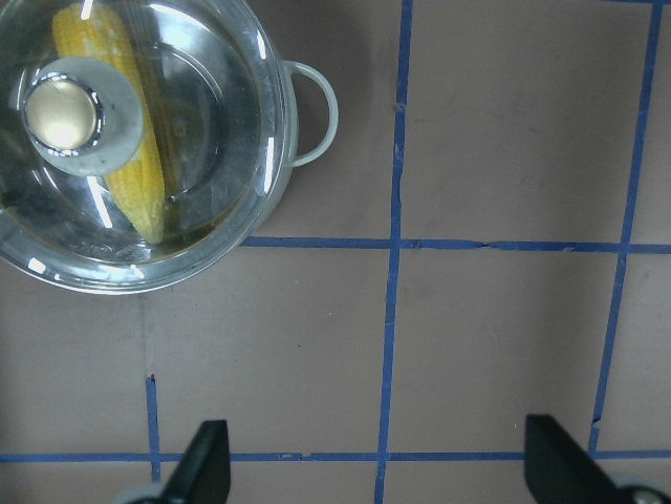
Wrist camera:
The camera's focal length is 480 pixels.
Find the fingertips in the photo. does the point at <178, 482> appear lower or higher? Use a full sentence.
The point at <178, 482> is lower in the photo.
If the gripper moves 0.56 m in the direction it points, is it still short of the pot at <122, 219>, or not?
no
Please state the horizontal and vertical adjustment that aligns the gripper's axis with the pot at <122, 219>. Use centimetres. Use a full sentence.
To center the pot at <122, 219> on the tool axis, the gripper moves 18.6 cm to the left and 6.3 cm up.
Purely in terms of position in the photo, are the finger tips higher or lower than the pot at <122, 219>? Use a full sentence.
In the photo, the finger tips appear lower than the pot at <122, 219>.
